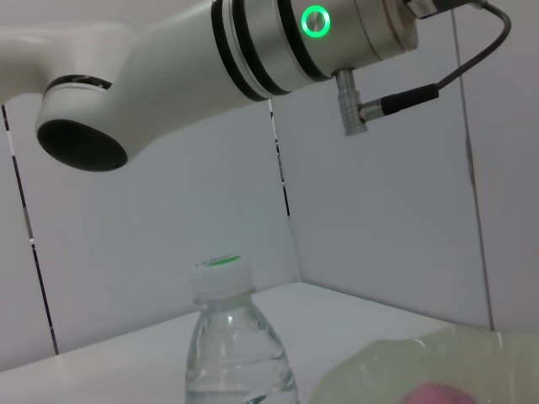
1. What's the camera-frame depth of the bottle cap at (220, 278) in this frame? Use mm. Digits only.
241
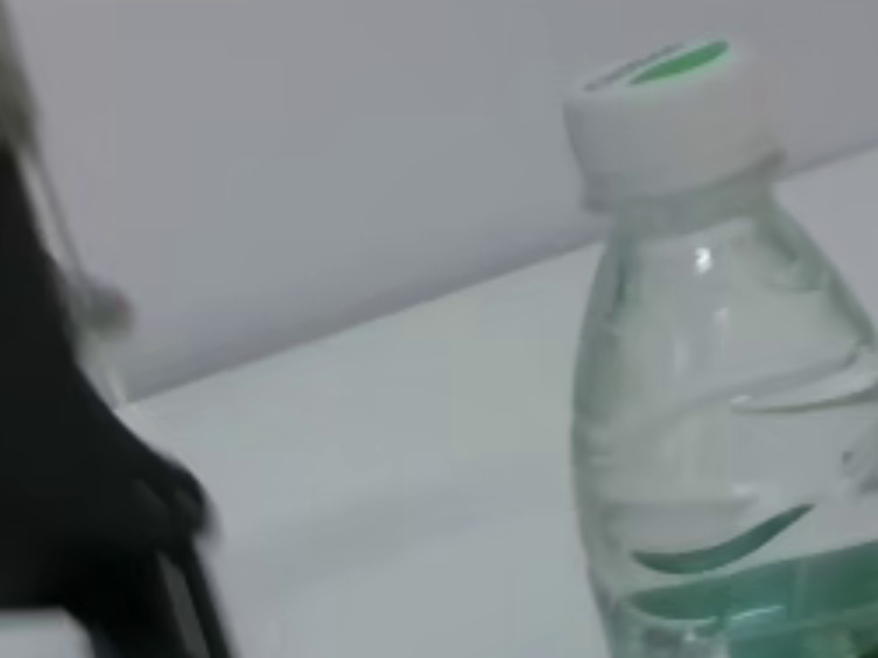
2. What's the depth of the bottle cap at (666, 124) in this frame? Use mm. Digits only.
319
